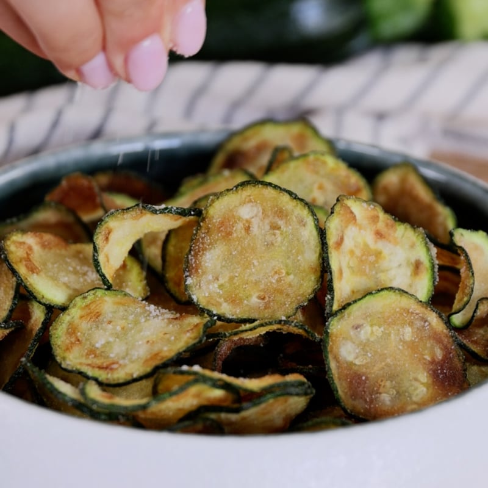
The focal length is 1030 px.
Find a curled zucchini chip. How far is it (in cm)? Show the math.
Pixel: (120, 337)
Opposite edges: (50, 338), (203, 334)
Size in the image = sqrt((203 - 50)^2 + (338 - 334)^2) = 153 px
Physical size ≈ 3.6 cm
Depth = focal length * physical size / size in the image = 1030 * 3.6 / 153 = 24.2 cm
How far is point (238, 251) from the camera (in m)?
0.26
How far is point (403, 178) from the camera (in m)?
0.32
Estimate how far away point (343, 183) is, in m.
0.30
